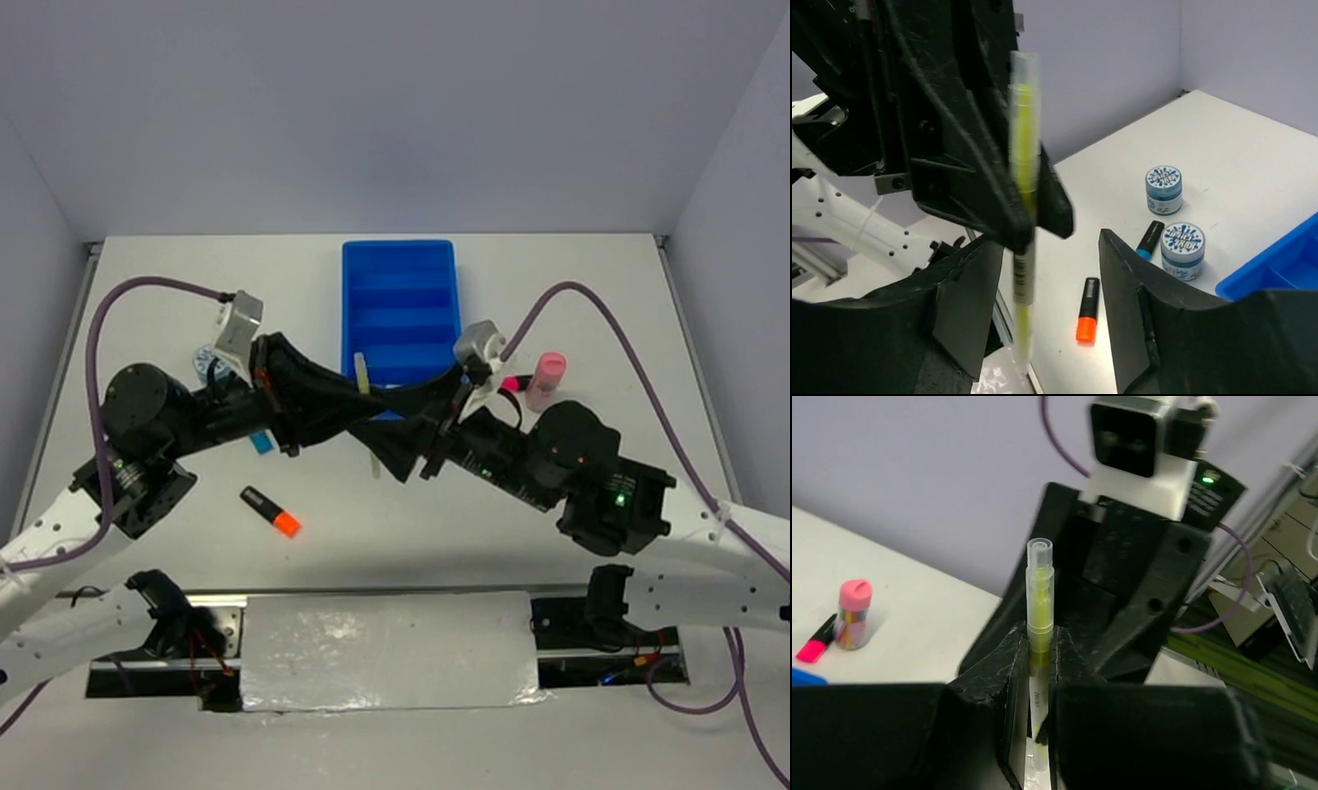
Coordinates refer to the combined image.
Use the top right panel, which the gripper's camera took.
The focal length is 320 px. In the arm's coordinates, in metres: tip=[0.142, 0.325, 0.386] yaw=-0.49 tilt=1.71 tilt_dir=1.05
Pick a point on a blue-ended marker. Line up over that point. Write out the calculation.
Blue-ended marker: pixel (1149, 239)
Going straight down, the gripper lands at: (1049, 235)
Offset right in the image ≈ 0.064 m
Offset up in the image ≈ 0.270 m
Image right, in the arm's axes = (cos(yaw), sin(yaw)) = (cos(-0.49), sin(-0.49)) = (0.882, -0.471)
Image up, in the arm's axes = (-sin(yaw), cos(yaw)) = (0.471, 0.882)
Move = offset right · image right + offset up · image up = 0.064 · (0.882, -0.471) + 0.270 · (0.471, 0.882) = (0.184, 0.208) m
Goal = tip + move = (0.142, 0.325) + (0.184, 0.208) = (0.326, 0.533) m
Distance to move = √(0.184² + 0.208²) = 0.278 m
Lined up to begin with (within 0.02 m)? 0.278 ≥ 0.02, so no
